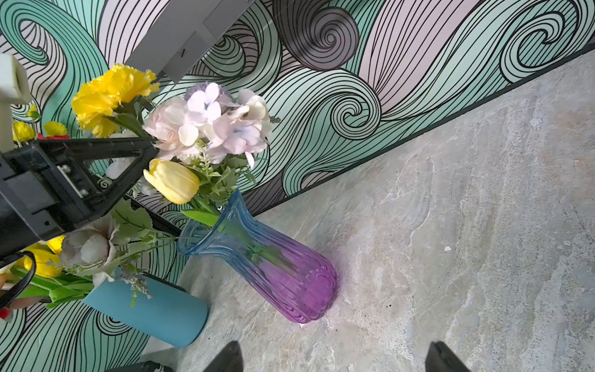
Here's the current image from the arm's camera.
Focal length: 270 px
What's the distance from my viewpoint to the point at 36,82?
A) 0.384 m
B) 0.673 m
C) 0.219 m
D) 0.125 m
B)

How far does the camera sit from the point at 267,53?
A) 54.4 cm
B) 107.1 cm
A)

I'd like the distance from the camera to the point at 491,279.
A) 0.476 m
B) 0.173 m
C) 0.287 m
C)

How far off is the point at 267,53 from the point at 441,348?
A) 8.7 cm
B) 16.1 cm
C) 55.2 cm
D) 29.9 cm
C)

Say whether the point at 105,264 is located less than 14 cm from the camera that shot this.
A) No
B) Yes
A)

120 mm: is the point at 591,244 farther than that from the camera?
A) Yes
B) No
A)

